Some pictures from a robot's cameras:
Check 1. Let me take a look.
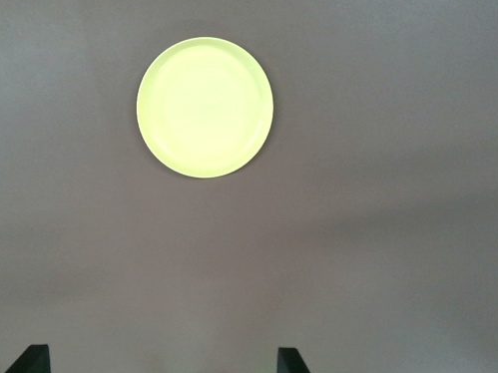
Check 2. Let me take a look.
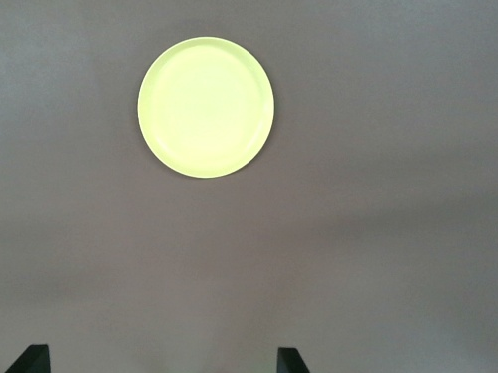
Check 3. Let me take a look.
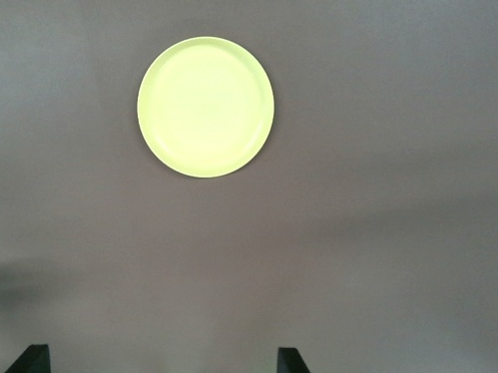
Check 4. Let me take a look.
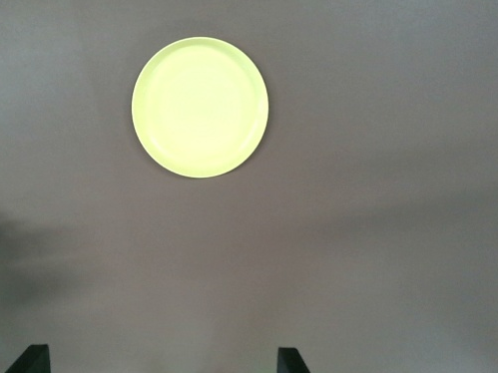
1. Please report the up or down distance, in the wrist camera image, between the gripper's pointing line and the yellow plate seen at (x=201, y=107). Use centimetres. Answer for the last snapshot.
up by 16.7
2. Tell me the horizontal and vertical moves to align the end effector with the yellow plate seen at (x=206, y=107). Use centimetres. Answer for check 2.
right by 3.2; up by 16.7
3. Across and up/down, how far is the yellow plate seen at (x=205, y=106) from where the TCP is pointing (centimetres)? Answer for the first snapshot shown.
right by 3.1; up by 16.9
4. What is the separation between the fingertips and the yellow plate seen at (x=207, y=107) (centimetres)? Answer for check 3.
42.7
